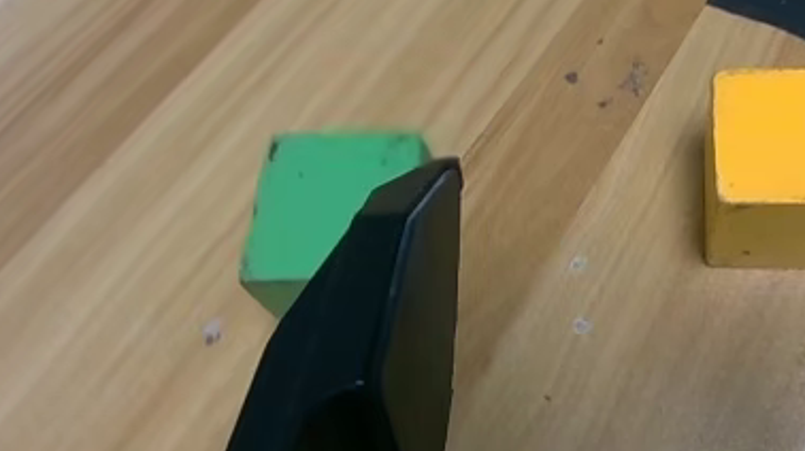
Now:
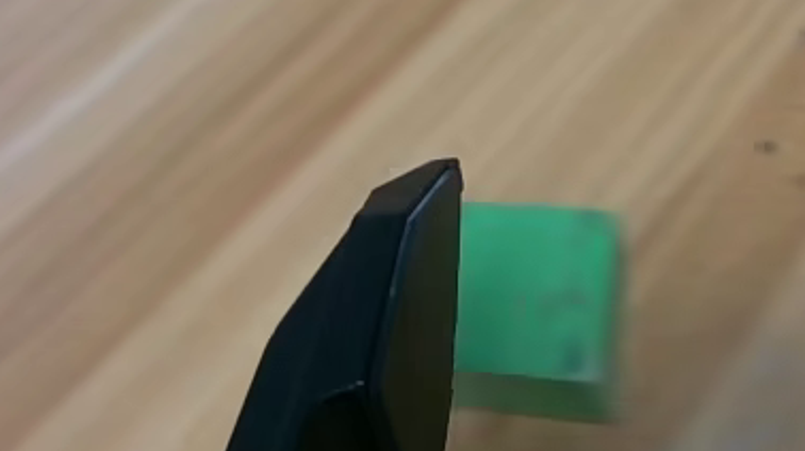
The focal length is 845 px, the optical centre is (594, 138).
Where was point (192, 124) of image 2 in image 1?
[12, 109]
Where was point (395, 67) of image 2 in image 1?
[218, 38]
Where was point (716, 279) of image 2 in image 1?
[531, 195]
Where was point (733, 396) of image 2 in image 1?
[551, 292]
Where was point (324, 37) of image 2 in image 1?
[145, 17]
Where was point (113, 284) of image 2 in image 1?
out of view
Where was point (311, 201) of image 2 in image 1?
[141, 167]
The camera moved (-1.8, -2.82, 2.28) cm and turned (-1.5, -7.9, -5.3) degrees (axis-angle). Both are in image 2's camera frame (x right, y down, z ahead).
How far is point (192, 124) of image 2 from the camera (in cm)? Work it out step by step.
Same point in image 1: (12, 109)
Lens distortion: small
Without the rotation = (12, 109) rotated by (1.5, 7.9, 5.3) degrees = (174, 46)
Parallax in y = 46 − 124 = -78 px
Pixels from centre = 46 − 138 = -92 px
Depth = (focal length × move down − pixels from centre × move ahead) / parallax = (845 × (-2.82) − (-92) × 2.28) / (-78) = (-2382.9 − (-209.76)) / (-78) = -2173.14 / (-78) = 27.9 cm
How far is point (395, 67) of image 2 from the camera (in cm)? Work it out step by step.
Same point in image 1: (218, 38)
Lens distortion: small
Without the rotation = (218, 38) rotated by (1.5, 7.9, 5.3) degrees = (360, -7)
Parallax in y = -7 − 67 = -74 px
Pixels from centre = -7 − 138 = -145 px
Depth = (focal length × move down − pixels from centre × move ahead) / parallax = (845 × (-2.82) − (-145) × 2.28) / (-74) = (-2382.9 − (-330.6)) / (-74) = -2052.3 / (-74) = 27.7 cm
